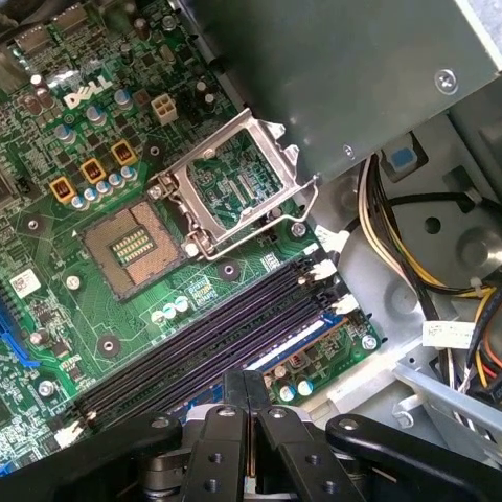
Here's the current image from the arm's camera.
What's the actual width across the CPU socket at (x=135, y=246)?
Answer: 40mm
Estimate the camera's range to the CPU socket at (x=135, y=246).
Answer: 218mm
